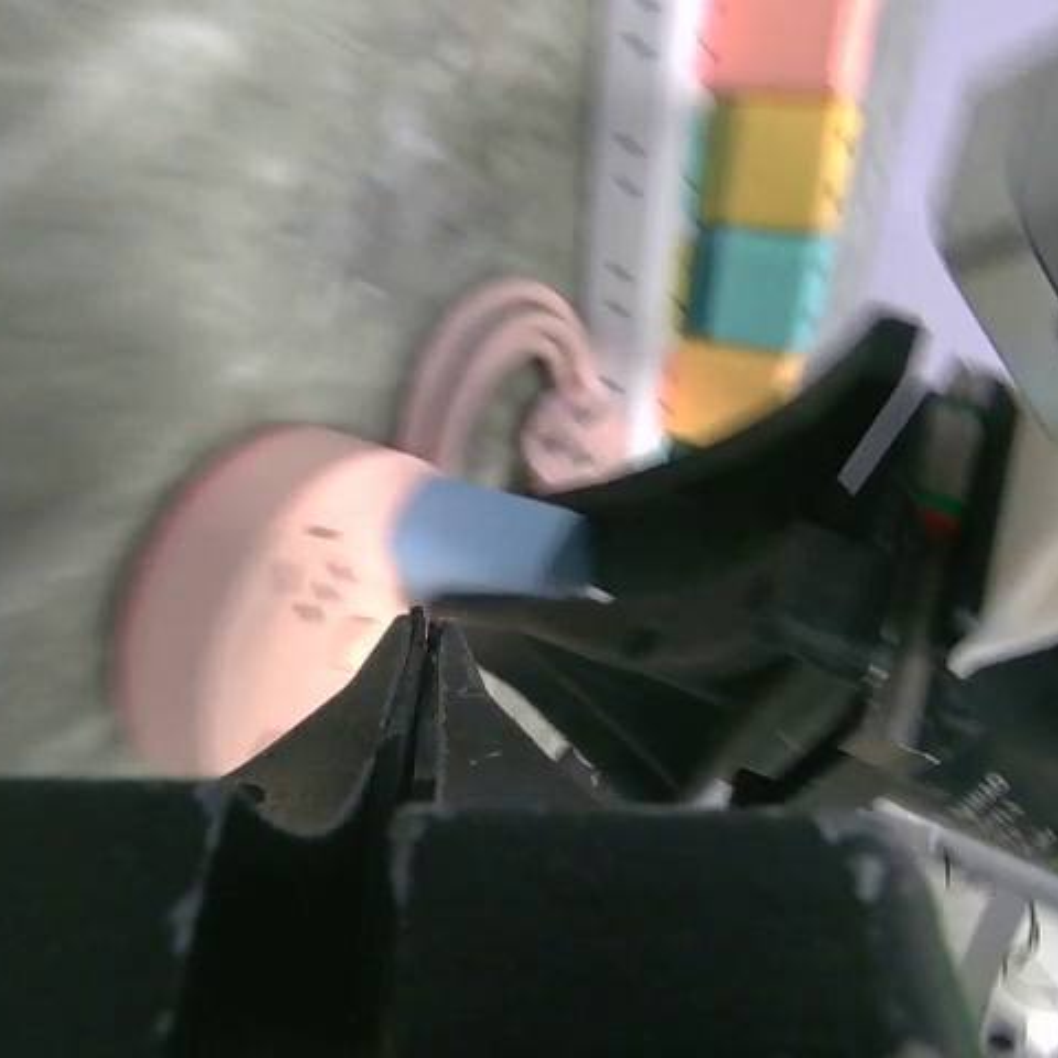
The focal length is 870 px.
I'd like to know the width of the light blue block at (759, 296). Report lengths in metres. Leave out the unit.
0.046
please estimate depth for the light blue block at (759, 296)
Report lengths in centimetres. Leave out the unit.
29.8
